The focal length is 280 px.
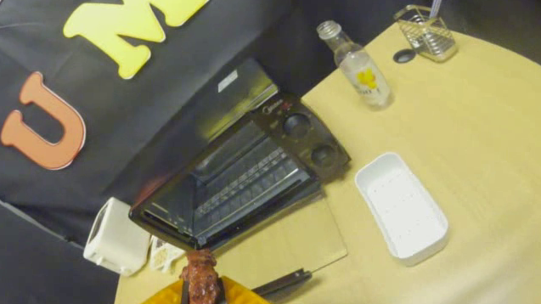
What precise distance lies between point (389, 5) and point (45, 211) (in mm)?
1522

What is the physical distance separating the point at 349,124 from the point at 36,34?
2.842 feet

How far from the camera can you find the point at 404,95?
18.37 inches

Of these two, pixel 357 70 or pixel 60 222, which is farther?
pixel 60 222

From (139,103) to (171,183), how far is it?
42.7cm

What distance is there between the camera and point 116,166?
778 mm

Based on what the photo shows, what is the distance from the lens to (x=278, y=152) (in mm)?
554

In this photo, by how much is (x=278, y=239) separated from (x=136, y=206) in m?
0.25

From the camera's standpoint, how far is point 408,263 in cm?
26.3

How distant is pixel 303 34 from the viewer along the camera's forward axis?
2.243 ft

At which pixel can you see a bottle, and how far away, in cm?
(357,64), 42.9 cm

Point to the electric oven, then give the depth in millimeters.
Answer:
[237, 180], 562 millimeters

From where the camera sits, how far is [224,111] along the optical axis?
1.360ft

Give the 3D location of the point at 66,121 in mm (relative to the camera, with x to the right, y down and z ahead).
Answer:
(-611, -122, 658)

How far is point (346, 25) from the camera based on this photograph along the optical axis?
0.68 metres

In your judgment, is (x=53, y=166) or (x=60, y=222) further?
(x=60, y=222)

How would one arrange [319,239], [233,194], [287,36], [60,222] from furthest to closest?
[60,222] → [287,36] → [233,194] → [319,239]

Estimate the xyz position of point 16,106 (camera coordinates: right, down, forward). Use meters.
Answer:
(-0.781, -0.196, 0.571)

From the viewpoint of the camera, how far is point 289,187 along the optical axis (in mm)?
471

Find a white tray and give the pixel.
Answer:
(401, 207)
